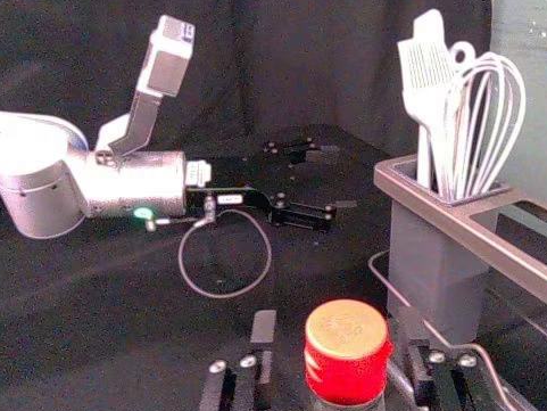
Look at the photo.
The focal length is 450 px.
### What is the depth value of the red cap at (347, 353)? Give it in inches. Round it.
around 6 in

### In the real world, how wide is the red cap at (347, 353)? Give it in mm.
around 29 mm

